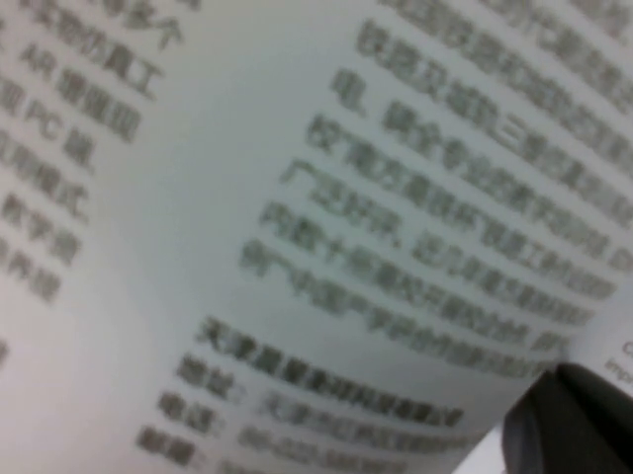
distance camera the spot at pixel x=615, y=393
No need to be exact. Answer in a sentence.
The camera is 0.10 m from the spot at pixel x=615, y=393.
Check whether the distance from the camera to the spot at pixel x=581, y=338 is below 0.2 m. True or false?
true
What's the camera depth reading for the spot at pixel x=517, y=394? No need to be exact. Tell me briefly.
Close to 0.10 m.
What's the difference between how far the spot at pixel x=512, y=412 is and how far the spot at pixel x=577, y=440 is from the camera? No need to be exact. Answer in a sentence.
It's 0.03 m farther away.
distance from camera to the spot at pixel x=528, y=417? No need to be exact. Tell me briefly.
Approximately 0.10 m.
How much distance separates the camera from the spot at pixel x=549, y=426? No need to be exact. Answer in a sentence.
It's about 0.09 m away.
